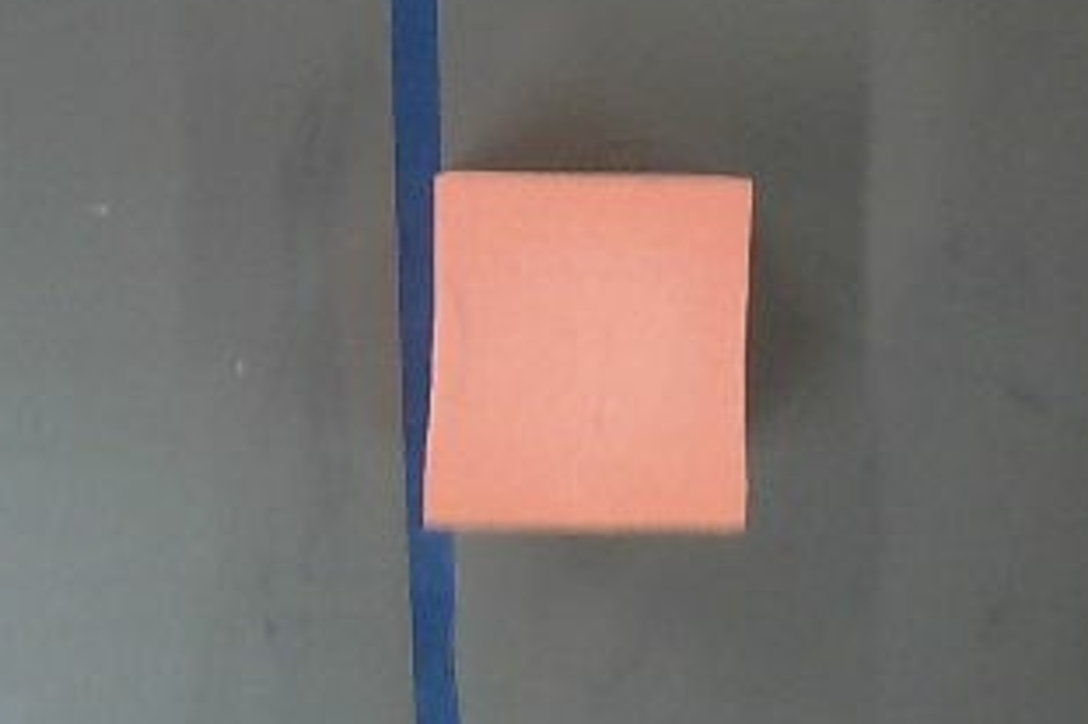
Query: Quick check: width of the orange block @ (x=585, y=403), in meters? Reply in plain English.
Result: In reality, the orange block @ (x=585, y=403) is 0.055 m wide.
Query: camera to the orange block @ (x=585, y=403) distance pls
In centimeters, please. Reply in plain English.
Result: From the lens, the orange block @ (x=585, y=403) is about 29.3 cm away.
